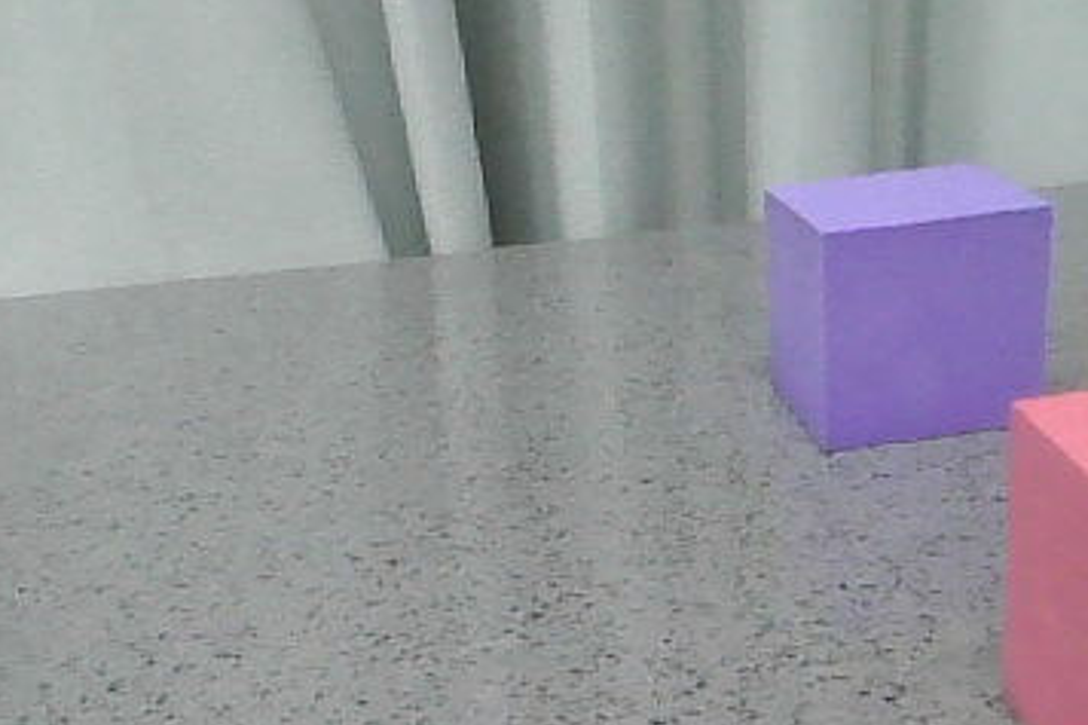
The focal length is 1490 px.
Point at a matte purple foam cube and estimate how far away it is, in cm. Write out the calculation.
Position in the image: (909, 276)
Edges: (770, 315), (1048, 297)
Apparent size = sqrt((1048 - 770)^2 + (315 - 297)^2) = 279 px
Actual size ≈ 7.8 cm
Depth = focal length * actual size / apparent size = 1490 * 7.8 / 279 = 41.7 cm
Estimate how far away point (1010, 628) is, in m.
0.279
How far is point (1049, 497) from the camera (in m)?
0.251
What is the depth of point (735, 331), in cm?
50.5
